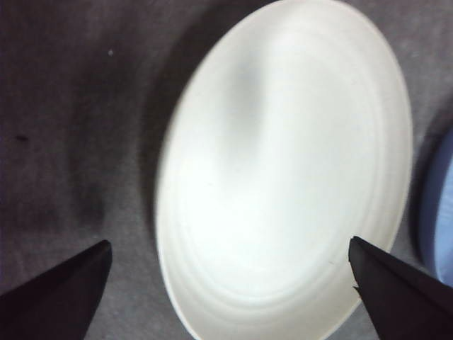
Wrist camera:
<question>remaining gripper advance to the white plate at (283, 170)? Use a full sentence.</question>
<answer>The forward distance from the fingertips along the approach axis to the white plate at (283, 170) is 79 millimetres.</answer>
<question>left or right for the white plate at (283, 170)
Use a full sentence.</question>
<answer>Horizontally, the white plate at (283, 170) is offset from the gripper to the right.</answer>
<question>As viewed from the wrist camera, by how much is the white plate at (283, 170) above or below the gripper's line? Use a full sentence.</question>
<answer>The vertical component of the white plate at (283, 170)'s offset from the gripper axis, in the wrist image, is 2 millimetres up.</answer>
